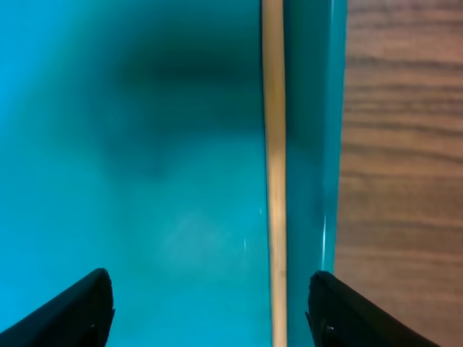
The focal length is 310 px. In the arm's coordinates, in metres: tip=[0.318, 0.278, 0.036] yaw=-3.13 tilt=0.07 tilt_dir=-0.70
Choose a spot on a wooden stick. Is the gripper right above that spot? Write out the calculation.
Wooden stick: pixel (273, 52)
Spot straight below the gripper: (214, 221)
Gap right in the image ≈ 0.019 m
Gap up in the image ≈ 0.067 m
Image right, in the arm's axes = (cos(yaw), sin(yaw)) = (cos(-3.13), sin(-3.13)) = (-1.000, -0.012)
Image up, in the arm's axes = (-sin(yaw), cos(yaw)) = (0.012, -1.000)
Move = gap right · image right + gap up · image up = 0.019 · (-1.000, -0.012) + 0.067 · (0.012, -1.000) = (-0.018, -0.067) m
New position = tip + move = (0.318, 0.278) + (-0.018, -0.067) = (0.300, 0.211) m
Length of the move = √((-0.018)² + (-0.067)²) = 0.069 m
Lined up (within 0.02 m)? 0.069 ≥ 0.02, so no
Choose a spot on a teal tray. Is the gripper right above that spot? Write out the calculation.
Teal tray: pixel (84, 154)
Spot straight below the gripper: (214, 221)
Gap right in the image ≈ -0.053 m
Gap up in the image ≈ 0.029 m
Image right, in the arm's axes = (cos(yaw), sin(yaw)) = (cos(-3.13), sin(-3.13)) = (-1.000, -0.012)
Image up, in the arm's axes = (-sin(yaw), cos(yaw)) = (0.012, -1.000)
Move = gap right · image right + gap up · image up = -0.053 · (-1.000, -0.012) + 0.029 · (0.012, -1.000) = (0.053, -0.028) m
New position = tip + move = (0.318, 0.278) + (0.053, -0.028) = (0.371, 0.250) m
Length of the move = √(0.053² + (-0.028)²) = 0.060 m
Lined up (within 0.02 m)? 0.060 ≥ 0.02, so no
